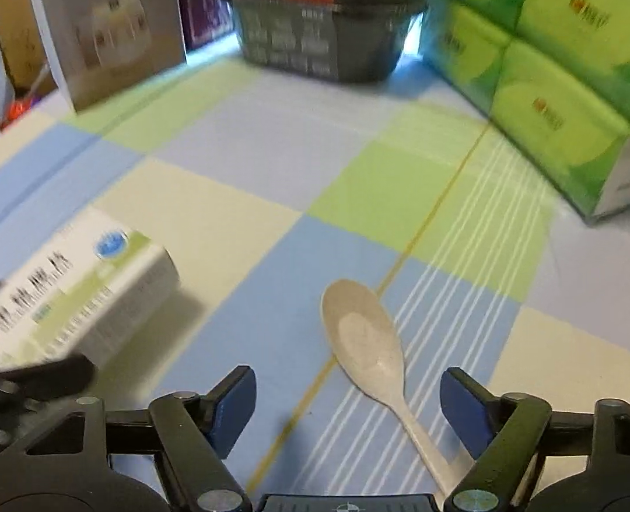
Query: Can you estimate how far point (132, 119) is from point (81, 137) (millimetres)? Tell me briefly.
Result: The actual distance between point (81, 137) and point (132, 119) is close to 50 mm.
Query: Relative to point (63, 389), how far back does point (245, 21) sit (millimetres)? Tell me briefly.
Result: Point (245, 21) is more remote from the camera than point (63, 389) by 215 mm.
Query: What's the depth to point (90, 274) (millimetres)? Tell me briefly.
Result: Point (90, 274) appears at a camera distance of 188 mm.
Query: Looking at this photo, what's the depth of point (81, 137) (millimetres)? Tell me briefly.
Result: In this image, the depth of point (81, 137) is roughly 347 mm.
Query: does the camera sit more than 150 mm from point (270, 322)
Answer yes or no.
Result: Yes.
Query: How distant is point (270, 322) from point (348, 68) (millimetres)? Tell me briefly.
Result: Between point (348, 68) and point (270, 322), the distance is 250 mm.
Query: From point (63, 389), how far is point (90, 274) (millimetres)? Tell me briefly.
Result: Straight-line distance, point (63, 389) to point (90, 274): 58 mm.
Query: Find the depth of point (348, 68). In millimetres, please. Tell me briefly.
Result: Measured from the camera, point (348, 68) is 365 mm away.
